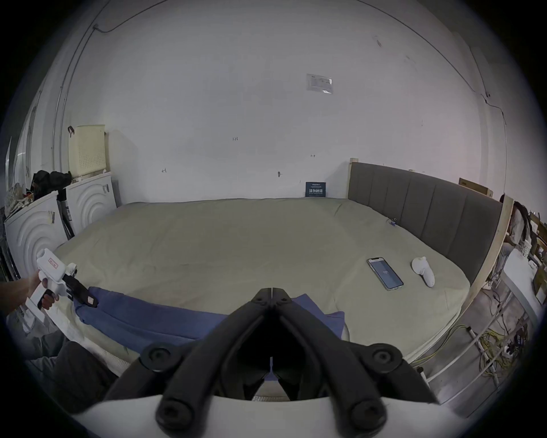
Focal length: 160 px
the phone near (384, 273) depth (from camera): 415 millimetres
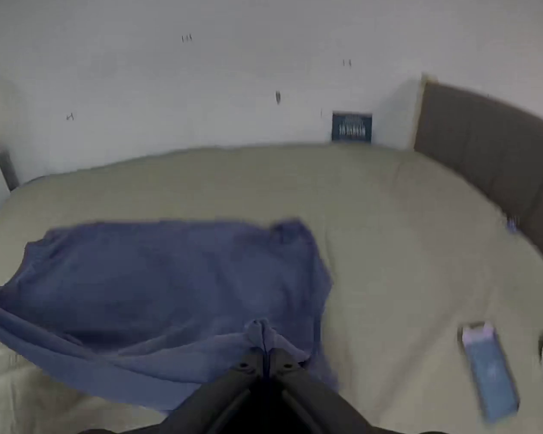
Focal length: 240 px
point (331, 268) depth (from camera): 361 millimetres
